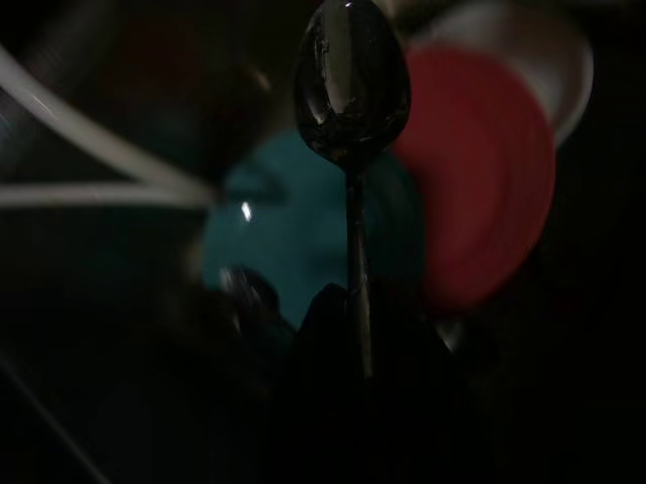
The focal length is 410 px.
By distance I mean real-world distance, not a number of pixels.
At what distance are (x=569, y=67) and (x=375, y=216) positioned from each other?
18.4 centimetres

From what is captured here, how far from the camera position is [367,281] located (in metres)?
0.092

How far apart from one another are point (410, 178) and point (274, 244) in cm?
12.3

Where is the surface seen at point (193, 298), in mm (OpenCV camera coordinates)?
(-112, 51, 345)

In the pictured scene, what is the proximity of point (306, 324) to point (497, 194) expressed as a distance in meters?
0.220

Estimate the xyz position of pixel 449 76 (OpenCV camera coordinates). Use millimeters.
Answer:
(92, -121, 303)

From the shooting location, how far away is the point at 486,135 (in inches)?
11.28

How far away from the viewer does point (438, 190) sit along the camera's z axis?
28.9cm

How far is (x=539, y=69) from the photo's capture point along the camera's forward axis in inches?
12.31

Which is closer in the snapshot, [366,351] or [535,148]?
[366,351]

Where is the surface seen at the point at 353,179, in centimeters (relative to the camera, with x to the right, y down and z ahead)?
(0.8, -1.8, 12.3)

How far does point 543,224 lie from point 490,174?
0.171 ft

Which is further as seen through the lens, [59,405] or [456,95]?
[456,95]

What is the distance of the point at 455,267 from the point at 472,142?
9.4 centimetres

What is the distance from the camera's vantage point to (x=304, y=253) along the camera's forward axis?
32.9 cm

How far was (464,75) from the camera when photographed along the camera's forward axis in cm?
29.7

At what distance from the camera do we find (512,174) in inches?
10.52

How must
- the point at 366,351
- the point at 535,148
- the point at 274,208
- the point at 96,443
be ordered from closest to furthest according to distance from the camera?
the point at 366,351, the point at 96,443, the point at 535,148, the point at 274,208

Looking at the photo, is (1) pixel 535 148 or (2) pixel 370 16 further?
(1) pixel 535 148

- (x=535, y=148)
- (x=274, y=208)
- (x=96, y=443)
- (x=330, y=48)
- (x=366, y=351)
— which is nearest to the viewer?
(x=366, y=351)

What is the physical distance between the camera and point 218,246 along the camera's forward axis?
356mm

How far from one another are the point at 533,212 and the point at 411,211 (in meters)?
0.077

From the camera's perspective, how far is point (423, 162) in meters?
0.300
